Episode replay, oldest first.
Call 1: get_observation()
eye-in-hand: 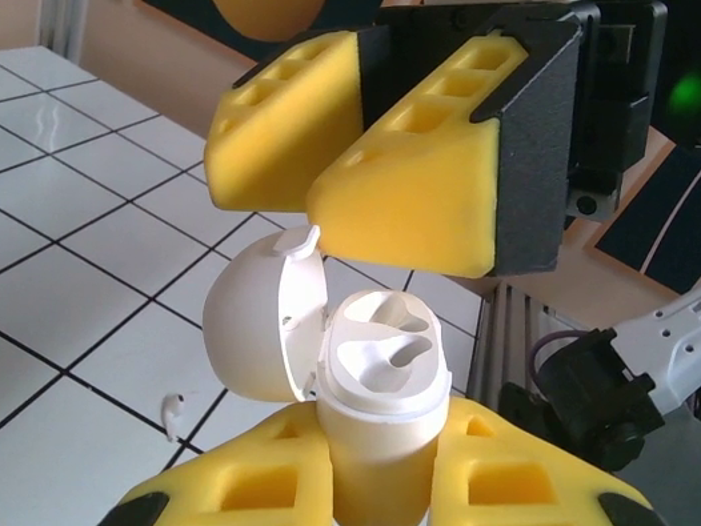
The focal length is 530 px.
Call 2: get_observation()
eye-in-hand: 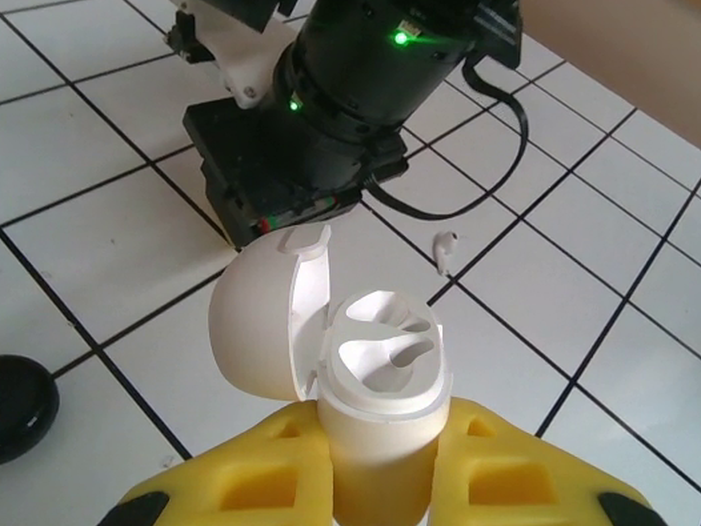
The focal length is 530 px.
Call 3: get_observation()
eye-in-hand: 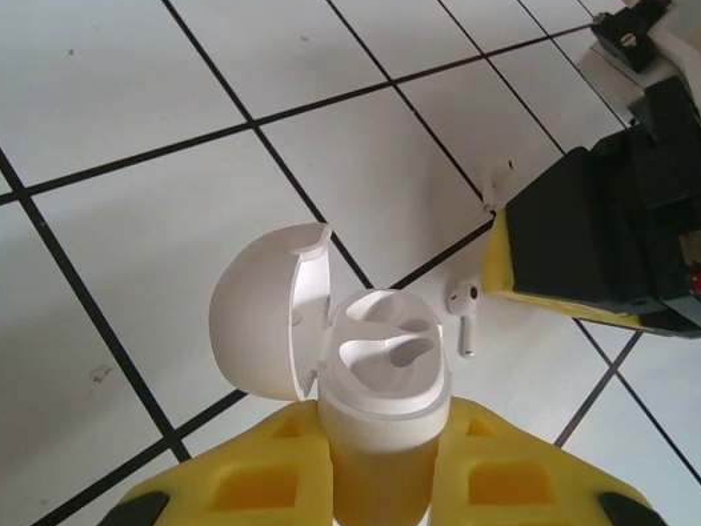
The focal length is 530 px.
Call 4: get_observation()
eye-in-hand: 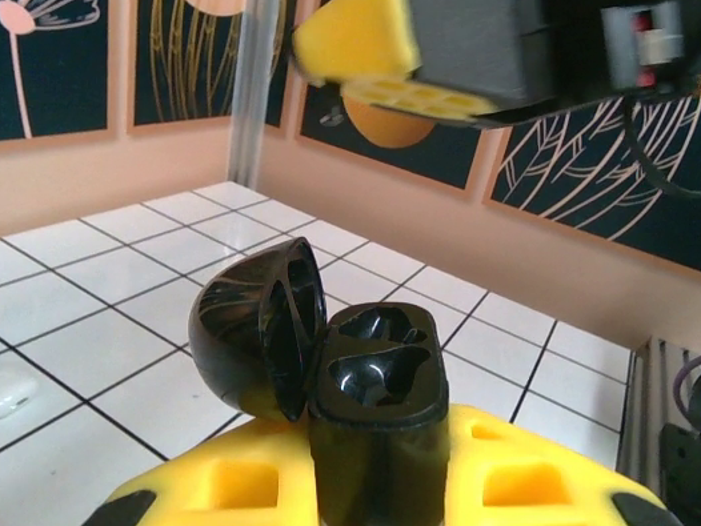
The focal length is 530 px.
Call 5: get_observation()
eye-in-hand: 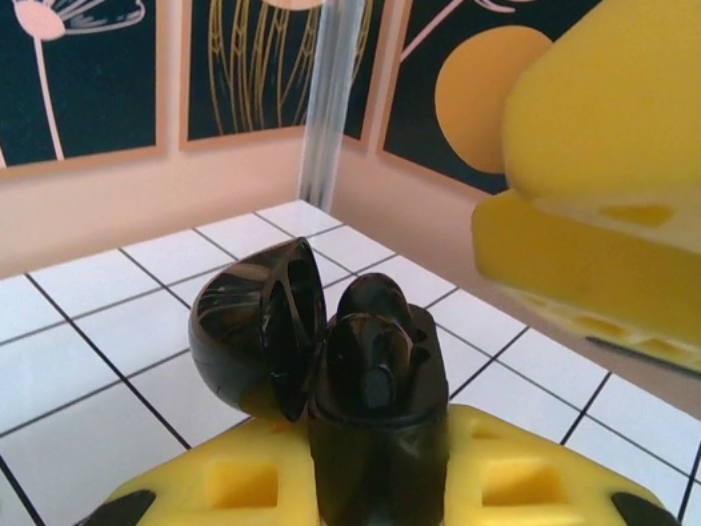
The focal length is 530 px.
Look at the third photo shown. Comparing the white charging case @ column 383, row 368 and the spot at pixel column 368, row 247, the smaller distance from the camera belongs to the white charging case @ column 383, row 368.
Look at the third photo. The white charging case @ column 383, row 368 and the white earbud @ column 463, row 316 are 173 mm apart.
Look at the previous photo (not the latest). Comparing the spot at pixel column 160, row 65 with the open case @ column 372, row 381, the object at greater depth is the spot at pixel column 160, row 65.
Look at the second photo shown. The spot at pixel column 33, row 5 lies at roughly 433 mm from the camera.
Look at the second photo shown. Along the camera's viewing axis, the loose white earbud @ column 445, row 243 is 373 mm out.
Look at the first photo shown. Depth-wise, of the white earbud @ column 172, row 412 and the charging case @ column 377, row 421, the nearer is the charging case.
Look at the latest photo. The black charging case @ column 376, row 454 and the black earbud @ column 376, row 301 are 23 mm apart.
